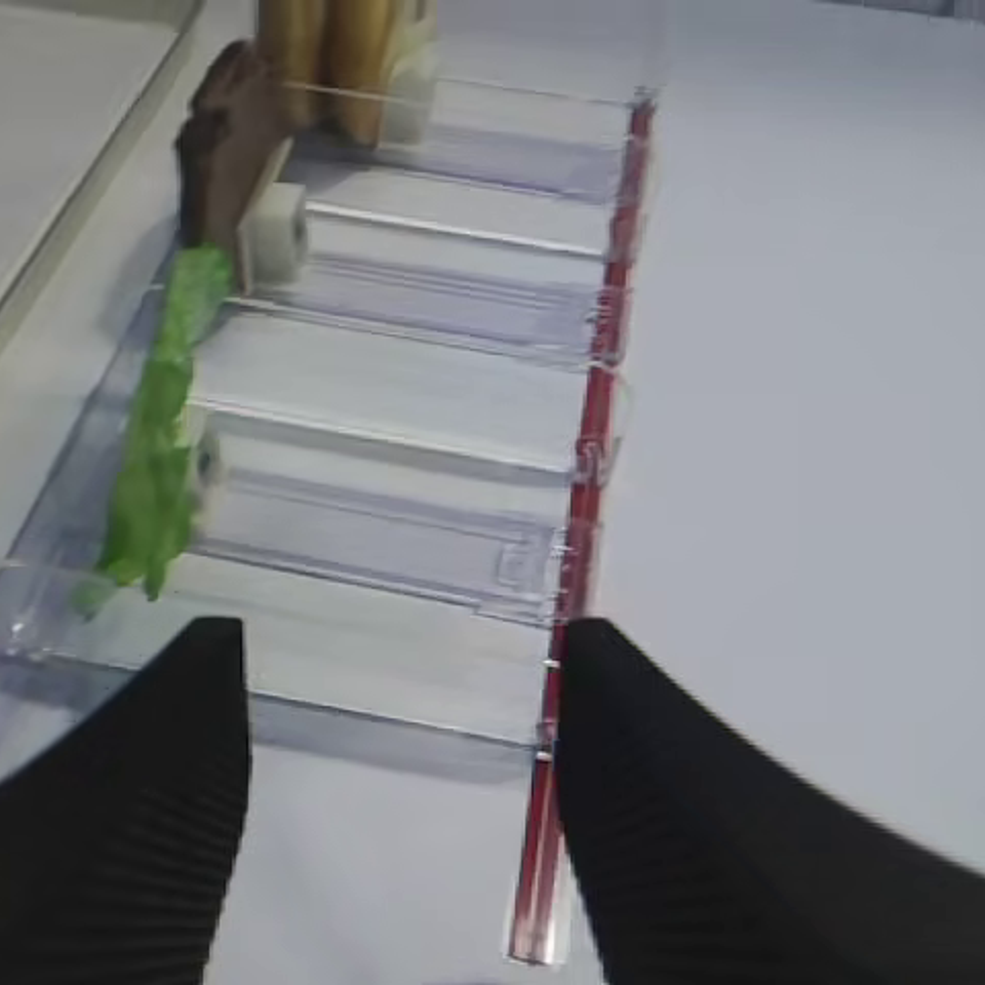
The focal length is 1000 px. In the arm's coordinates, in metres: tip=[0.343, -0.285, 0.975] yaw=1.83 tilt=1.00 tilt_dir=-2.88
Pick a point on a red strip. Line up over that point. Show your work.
Red strip: pixel (534, 901)
Going straight down, the gripper lands at: (403, 947)
Error right in the picture ≈ 0.036 m
Error up in the picture ≈ 0.011 m
Picture right, in the arm's axes = (cos(yaw), sin(yaw)) = (cos(1.83), sin(1.83)) = (-0.256, 0.967)
Picture up, in the arm's axes = (-sin(yaw), cos(yaw)) = (-0.967, -0.256)
Move = error right × picture right + error up × picture up = 0.036 × (-0.256, 0.967) + 0.011 × (-0.967, -0.256) = (-0.020, 0.032) m
Target = tip + move = (0.343, -0.285) + (-0.020, 0.032) = (0.323, -0.253) m
Distance to move = √((-0.020)² + 0.032²) = 0.038 m
Lined up already (within 0.02 m)? 0.038 ≥ 0.02, so no
